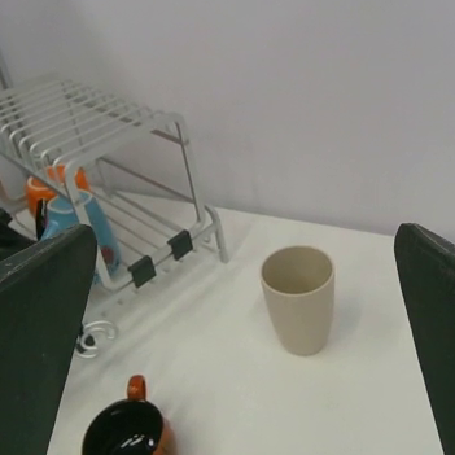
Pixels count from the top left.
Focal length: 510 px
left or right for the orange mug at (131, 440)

Left

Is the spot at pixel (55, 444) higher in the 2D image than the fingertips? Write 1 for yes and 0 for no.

0

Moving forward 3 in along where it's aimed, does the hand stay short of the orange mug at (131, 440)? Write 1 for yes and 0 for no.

0

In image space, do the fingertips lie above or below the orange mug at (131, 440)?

Above

